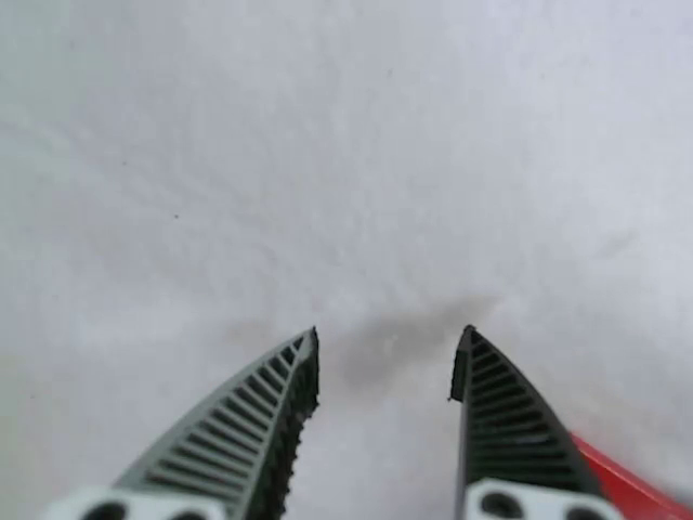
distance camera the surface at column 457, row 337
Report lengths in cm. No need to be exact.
14 centimetres
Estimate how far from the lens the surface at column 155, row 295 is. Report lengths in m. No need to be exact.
0.13 metres
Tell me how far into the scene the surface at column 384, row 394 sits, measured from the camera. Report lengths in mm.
137 millimetres
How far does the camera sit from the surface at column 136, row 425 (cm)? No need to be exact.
14 centimetres
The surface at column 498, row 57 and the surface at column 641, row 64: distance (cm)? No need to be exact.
4 centimetres
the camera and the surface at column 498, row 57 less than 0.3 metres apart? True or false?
true
